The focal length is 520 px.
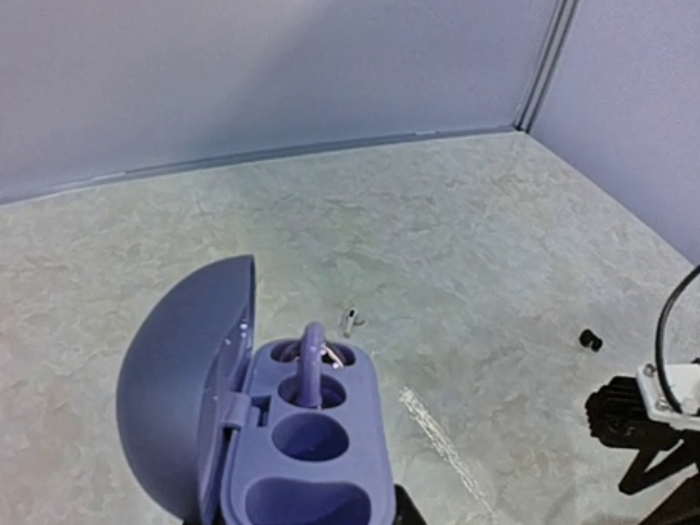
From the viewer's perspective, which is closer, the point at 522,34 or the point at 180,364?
the point at 180,364

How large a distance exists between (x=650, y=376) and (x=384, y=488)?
0.233m

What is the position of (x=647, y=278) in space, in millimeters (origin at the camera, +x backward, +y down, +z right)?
(-668, 26, 425)

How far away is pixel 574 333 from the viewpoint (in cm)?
54.5

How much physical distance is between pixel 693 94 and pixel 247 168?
2.409ft

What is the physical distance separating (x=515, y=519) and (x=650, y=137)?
73.8 centimetres

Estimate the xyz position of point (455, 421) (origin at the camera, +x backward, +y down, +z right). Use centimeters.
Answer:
(-42.3, 13.4, 9.0)

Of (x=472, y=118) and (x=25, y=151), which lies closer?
(x=25, y=151)

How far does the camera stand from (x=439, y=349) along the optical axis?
484 millimetres

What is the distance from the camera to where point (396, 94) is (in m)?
0.778

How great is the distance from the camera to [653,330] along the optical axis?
0.582 metres

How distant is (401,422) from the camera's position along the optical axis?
0.411 metres

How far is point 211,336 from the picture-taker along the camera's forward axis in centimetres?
7.8

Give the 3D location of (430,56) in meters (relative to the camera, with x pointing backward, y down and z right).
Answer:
(-0.766, -0.319, 0.130)

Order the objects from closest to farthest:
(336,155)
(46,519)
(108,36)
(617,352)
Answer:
(46,519)
(108,36)
(617,352)
(336,155)

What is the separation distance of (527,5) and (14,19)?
79.7cm

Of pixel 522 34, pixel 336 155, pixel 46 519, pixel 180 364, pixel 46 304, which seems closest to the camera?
pixel 180 364

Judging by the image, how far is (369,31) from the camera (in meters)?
0.672

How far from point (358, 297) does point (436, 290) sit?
89mm

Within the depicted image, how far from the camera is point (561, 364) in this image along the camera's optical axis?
0.504 m

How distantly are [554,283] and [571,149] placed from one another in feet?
1.533

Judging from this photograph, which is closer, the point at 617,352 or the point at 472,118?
the point at 617,352

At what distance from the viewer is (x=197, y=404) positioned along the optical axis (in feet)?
0.214
